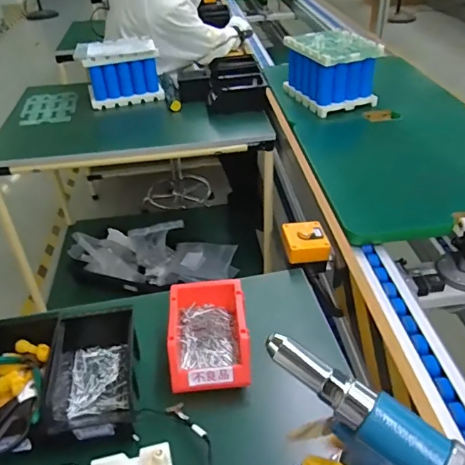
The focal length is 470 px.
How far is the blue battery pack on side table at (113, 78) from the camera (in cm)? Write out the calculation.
Endpoints: (74, 58), (155, 45)
Real span ~ 27.1 cm
Span in pixels = sqrt((155 - 74)**2 + (58 - 45)**2) = 82 px
Distance = focal length * real span / span in pixels = 470 * 27.1 / 82 = 155.3 cm
